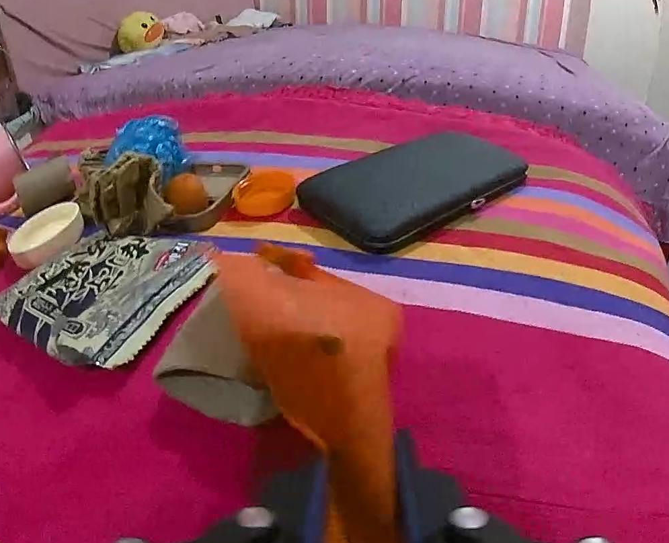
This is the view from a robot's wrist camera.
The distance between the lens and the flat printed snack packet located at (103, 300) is 17.4 centimetres.
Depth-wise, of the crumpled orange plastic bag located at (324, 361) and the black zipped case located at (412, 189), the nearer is the crumpled orange plastic bag.
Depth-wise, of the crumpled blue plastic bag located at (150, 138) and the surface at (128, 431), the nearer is the surface at (128, 431).
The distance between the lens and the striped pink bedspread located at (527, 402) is 13.5 centimetres.
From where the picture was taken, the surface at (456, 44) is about 134.4 centimetres away.
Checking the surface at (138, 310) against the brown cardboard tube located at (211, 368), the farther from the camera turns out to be the surface at (138, 310).
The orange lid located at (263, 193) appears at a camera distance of 26.4 centimetres.
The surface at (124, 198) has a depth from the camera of 22.0 centimetres.
